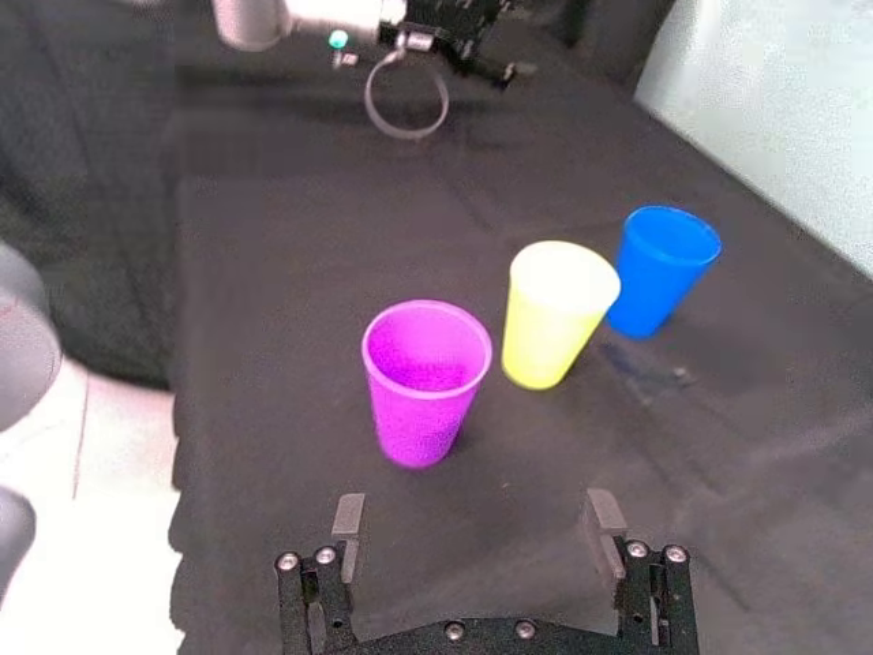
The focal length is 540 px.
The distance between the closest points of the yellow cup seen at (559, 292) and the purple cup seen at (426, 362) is 4.0 centimeters.
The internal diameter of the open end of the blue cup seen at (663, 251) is 6.2 centimeters.
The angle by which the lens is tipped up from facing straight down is 45°.
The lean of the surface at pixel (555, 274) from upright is 62°.
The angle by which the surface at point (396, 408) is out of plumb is 9°.
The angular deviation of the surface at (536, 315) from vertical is 9°.
